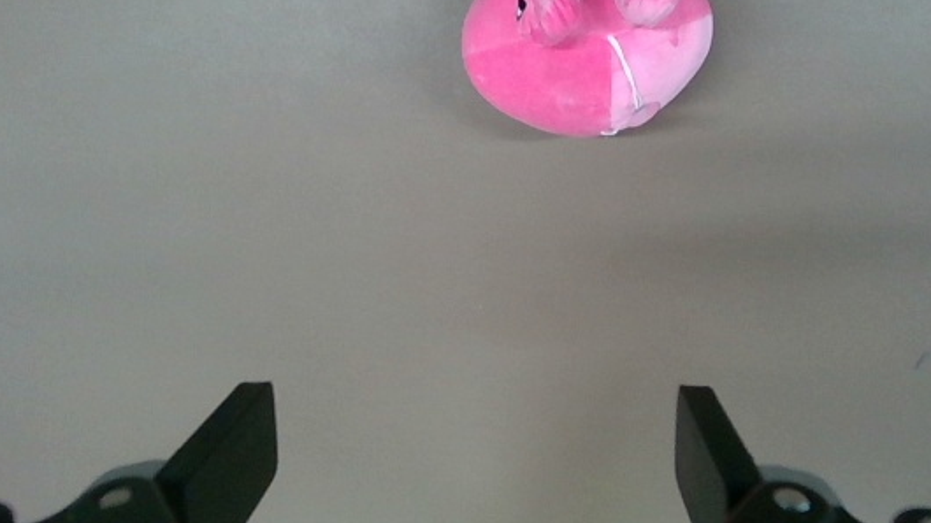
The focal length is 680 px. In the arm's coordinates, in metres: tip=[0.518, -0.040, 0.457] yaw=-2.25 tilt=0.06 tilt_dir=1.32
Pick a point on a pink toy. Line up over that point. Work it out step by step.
Pink toy: at (585, 34)
Where the gripper would land: (534, 180)
Offset right in the image ≈ 0.041 m
Offset up in the image ≈ 0.118 m
Image right, in the arm's axes = (cos(yaw), sin(yaw)) = (cos(-2.25), sin(-2.25)) = (-0.628, -0.778)
Image up, in the arm's axes = (-sin(yaw), cos(yaw)) = (0.778, -0.628)
Move = offset right · image right + offset up · image up = 0.041 · (-0.628, -0.778) + 0.118 · (0.778, -0.628) = (0.066, -0.106) m
New position = tip + move = (0.518, -0.040) + (0.066, -0.106) = (0.584, -0.146) m
Length of the move = √(0.066² + (-0.106)²) = 0.125 m
Lined up already (within 0.02 m)? 0.125 ≥ 0.02, so no
